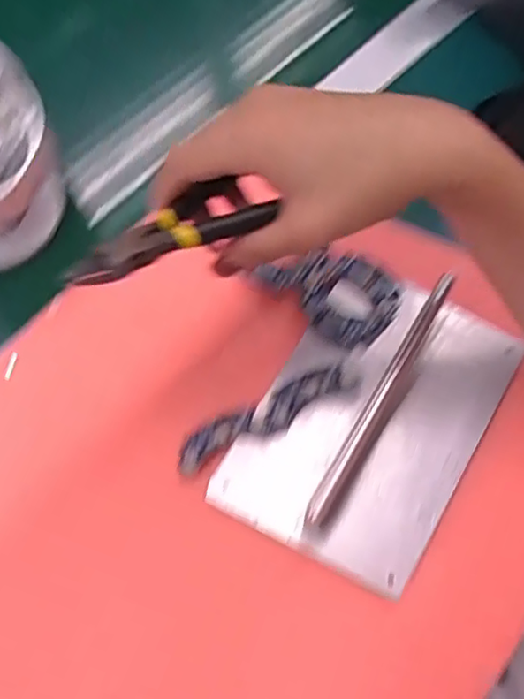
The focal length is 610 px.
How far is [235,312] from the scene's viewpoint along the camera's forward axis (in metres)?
0.425

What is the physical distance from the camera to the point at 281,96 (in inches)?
11.76

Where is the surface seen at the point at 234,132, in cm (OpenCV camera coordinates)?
(-0.9, -9.1, 29.0)

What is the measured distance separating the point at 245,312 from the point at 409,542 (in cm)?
18.8

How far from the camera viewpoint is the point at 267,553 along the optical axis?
16.73 inches

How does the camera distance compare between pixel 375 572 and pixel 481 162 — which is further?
pixel 375 572

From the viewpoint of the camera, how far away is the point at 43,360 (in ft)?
1.444

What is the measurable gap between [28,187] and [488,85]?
0.370 meters

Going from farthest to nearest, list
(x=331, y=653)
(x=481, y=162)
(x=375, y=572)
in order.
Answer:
(x=331, y=653), (x=375, y=572), (x=481, y=162)

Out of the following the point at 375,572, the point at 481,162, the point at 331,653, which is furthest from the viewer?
the point at 331,653

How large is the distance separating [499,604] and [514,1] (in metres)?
0.461

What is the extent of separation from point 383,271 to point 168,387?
6.82 inches

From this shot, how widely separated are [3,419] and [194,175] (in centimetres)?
23.4

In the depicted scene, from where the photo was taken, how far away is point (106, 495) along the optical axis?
431 millimetres

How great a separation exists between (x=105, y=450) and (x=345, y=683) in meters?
0.234

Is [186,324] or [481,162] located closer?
[481,162]

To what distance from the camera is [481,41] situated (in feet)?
1.708

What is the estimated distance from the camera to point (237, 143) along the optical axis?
29.0 centimetres

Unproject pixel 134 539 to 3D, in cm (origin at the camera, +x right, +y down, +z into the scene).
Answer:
(-8.8, 13.7, 42.5)

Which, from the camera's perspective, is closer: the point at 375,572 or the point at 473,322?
the point at 375,572

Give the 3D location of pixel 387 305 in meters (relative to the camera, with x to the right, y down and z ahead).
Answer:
(0.089, -0.026, 0.425)

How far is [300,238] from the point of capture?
1.010ft

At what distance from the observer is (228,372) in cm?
43.2
